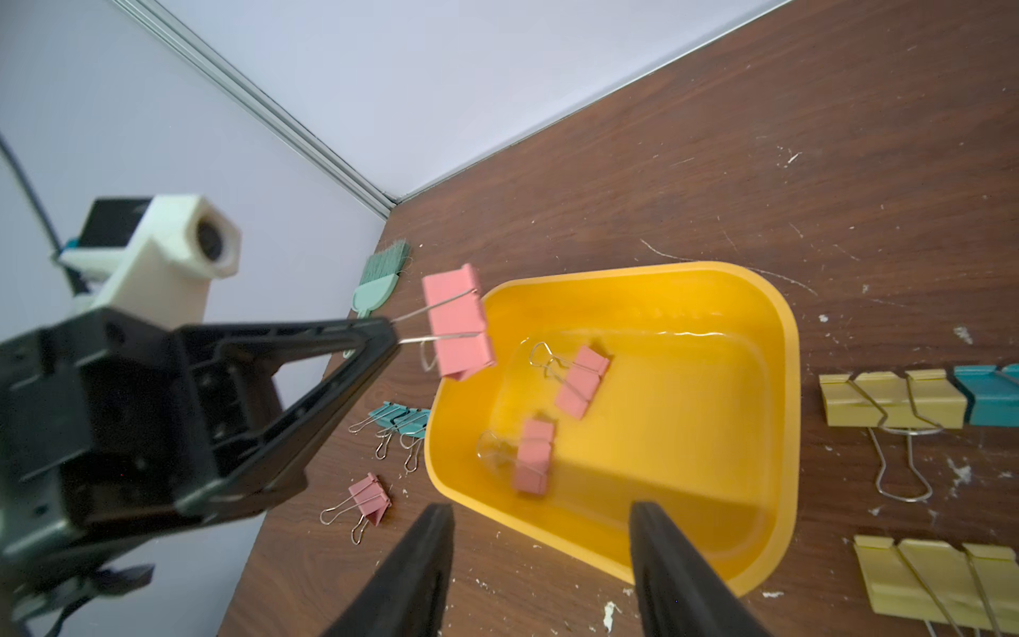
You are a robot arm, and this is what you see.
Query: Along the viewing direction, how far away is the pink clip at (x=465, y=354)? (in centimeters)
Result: I'd say 18.3 cm.
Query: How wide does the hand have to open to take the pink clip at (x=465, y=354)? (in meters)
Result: Close to 0.029 m.
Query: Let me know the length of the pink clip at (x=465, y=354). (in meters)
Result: It's 0.054 m long.
